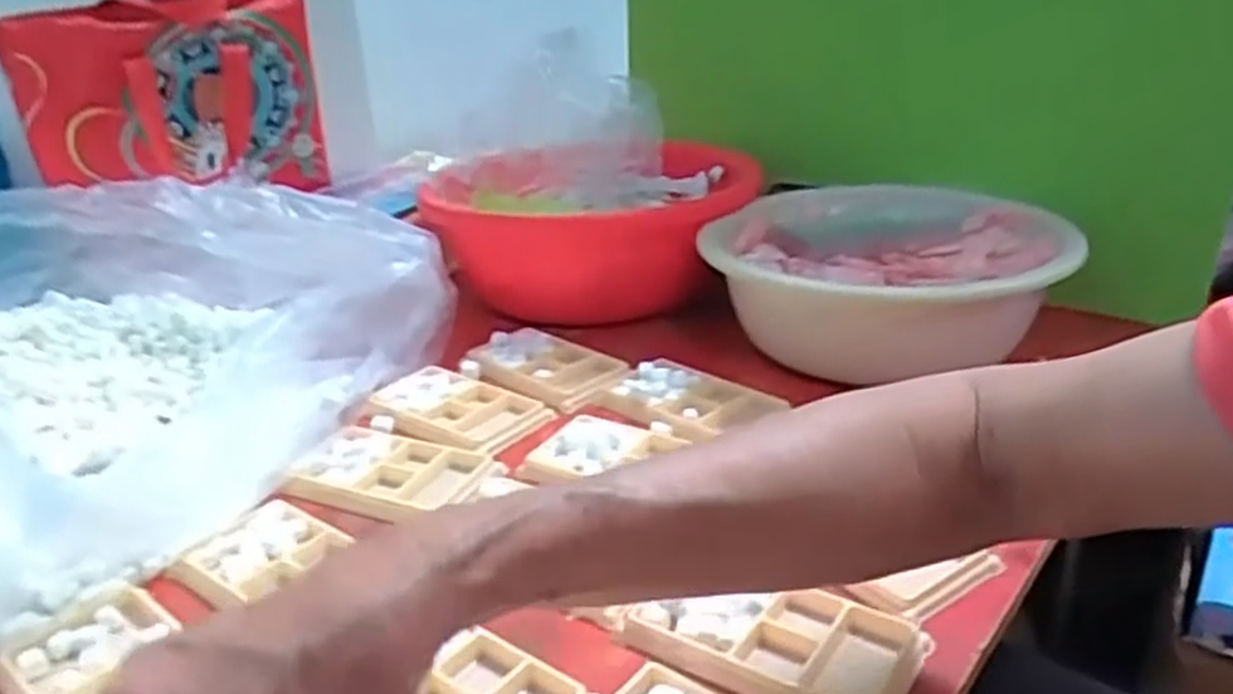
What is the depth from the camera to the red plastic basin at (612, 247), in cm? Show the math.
Opposite edges: (430, 229), (762, 169)
Real span across the view ≈ 32.5 cm
Apparent span = √((762 - 430)² + (229 - 169)²) = 337 px
Focal length ≈ 910 px
Depth = focal length · real span / apparent span = 910 · 32.5 / 337 = 87.8 cm
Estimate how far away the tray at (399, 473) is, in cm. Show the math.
Opposite edges: (279, 489), (493, 459)
Real span across the view ≈ 14.2 cm
Apparent span = √((493 - 279)² + (489 - 459)²) = 216 px
Depth = focal length · real span / apparent span = 910 · 14.2 / 216 = 59.8 cm
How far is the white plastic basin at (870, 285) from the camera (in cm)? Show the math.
Opposite edges: (697, 250), (1088, 250)
Real span across the view ≈ 31.1 cm
Apparent span = 1088 - 697 = 391 px
Depth = focal length · real span / apparent span = 910 · 31.1 / 391 = 72.4 cm
